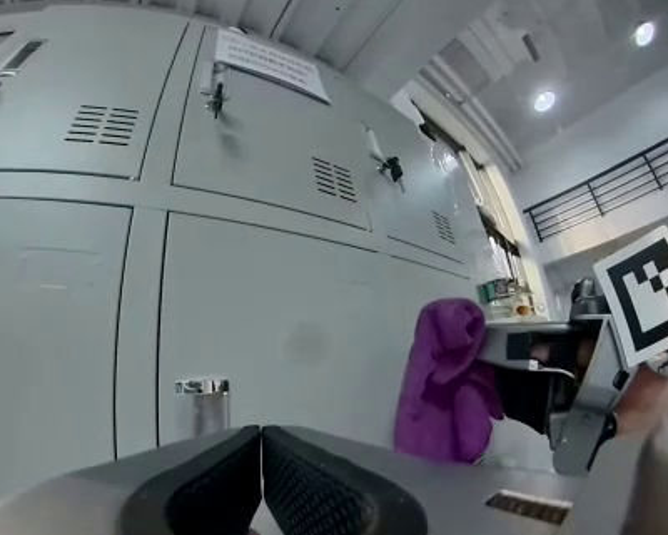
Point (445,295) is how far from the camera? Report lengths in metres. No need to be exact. 0.44m
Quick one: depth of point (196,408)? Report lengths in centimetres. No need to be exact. 15cm
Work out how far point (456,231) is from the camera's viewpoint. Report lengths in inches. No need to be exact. 23in
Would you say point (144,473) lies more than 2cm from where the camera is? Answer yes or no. yes
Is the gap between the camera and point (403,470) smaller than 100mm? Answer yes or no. yes
